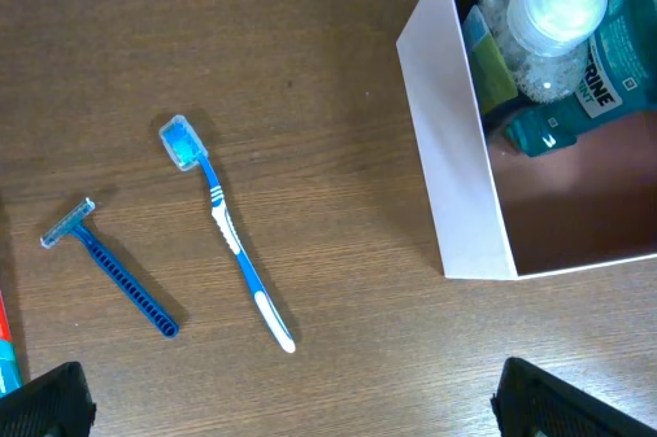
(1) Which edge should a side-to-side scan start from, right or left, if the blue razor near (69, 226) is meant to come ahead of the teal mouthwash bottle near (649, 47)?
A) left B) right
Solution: A) left
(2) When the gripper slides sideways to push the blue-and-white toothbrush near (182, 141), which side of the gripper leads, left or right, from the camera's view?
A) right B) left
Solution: B) left
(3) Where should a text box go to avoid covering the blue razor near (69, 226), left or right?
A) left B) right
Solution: B) right
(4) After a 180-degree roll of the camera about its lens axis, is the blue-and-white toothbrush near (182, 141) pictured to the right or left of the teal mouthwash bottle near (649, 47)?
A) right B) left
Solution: A) right
